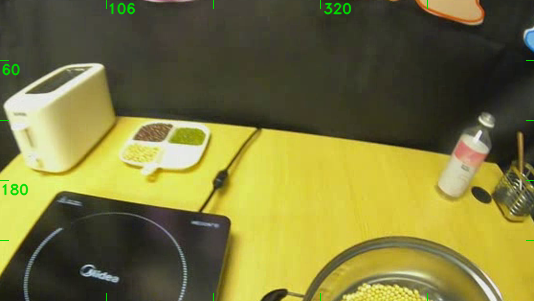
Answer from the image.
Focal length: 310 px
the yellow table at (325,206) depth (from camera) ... 0.458 metres.
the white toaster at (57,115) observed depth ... 0.427 metres.
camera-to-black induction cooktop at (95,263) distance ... 0.269 metres.
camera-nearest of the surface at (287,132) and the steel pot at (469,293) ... The steel pot at (469,293).
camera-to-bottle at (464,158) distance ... 0.452 metres.
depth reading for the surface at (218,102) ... 0.603 metres.
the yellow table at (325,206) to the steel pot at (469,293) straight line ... 0.261 metres.
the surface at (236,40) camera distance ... 0.520 metres.
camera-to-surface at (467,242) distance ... 0.406 metres.
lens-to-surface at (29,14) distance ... 0.461 metres.
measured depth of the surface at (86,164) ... 0.503 metres.
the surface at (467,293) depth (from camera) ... 0.275 metres.
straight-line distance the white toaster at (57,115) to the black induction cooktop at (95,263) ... 0.312 metres.
